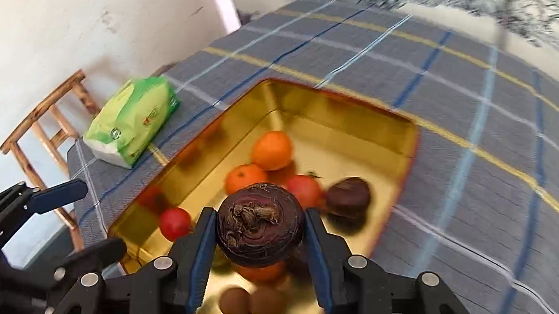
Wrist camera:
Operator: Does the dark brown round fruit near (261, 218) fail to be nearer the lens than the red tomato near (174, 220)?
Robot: no
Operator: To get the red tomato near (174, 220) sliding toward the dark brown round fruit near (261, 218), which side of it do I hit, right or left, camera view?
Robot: left
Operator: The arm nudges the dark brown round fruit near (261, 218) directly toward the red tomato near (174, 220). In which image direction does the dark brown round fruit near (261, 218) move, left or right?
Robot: left
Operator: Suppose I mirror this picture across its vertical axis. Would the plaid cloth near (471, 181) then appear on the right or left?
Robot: left
